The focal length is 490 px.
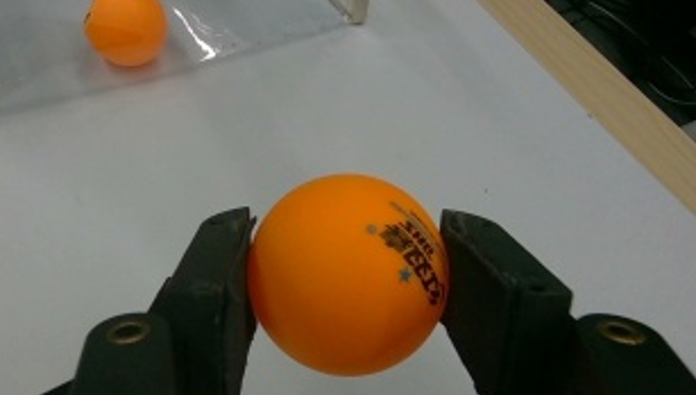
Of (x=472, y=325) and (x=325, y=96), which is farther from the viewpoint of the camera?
(x=325, y=96)

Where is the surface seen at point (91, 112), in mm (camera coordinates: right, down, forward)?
(-124, -41, 229)

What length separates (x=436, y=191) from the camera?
0.26 meters

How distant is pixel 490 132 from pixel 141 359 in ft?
0.87

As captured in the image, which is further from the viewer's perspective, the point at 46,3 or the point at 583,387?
the point at 46,3

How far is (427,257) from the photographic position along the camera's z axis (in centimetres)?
8.7

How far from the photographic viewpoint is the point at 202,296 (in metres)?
0.07

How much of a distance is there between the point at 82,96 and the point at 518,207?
0.23 m

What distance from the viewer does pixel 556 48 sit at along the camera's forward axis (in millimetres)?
397

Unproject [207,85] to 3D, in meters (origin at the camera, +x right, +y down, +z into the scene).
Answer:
(-0.075, -0.059, 0.258)

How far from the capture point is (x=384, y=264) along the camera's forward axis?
0.08m

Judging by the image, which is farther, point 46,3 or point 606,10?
point 606,10

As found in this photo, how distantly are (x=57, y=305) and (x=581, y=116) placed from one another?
0.31 metres

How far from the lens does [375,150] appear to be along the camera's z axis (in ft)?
0.87

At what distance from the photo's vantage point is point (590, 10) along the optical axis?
1678 mm

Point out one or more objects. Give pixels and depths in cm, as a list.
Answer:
- orange ball (348, 275): 8.0 cm

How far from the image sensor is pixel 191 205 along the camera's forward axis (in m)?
0.22

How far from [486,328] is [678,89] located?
68.87 inches
